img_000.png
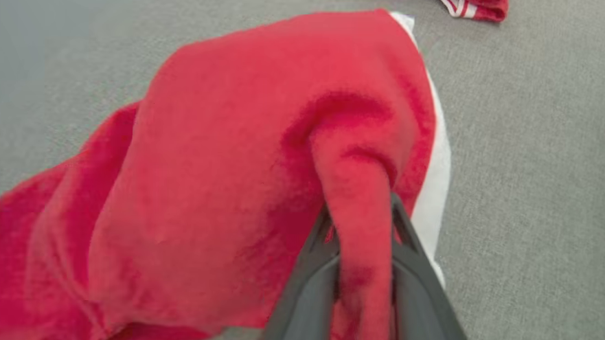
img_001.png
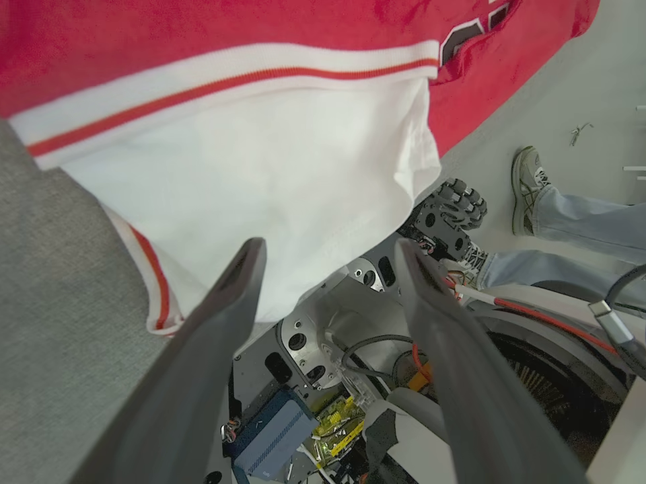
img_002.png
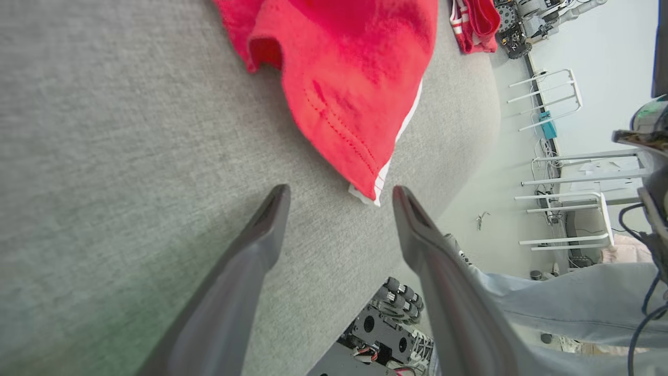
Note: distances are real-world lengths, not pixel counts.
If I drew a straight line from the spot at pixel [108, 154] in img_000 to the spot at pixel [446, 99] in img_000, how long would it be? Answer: Around 21 centimetres.
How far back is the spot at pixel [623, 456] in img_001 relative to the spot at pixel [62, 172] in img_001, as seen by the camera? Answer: Around 5 centimetres.
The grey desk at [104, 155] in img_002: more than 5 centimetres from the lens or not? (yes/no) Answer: Yes.
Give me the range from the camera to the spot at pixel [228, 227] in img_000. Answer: Around 11 centimetres.
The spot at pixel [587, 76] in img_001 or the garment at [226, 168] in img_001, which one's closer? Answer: The garment at [226, 168] in img_001.
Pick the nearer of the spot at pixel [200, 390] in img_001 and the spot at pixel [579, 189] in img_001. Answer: The spot at pixel [200, 390] in img_001.
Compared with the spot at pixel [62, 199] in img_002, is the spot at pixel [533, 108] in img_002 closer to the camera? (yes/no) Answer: No.
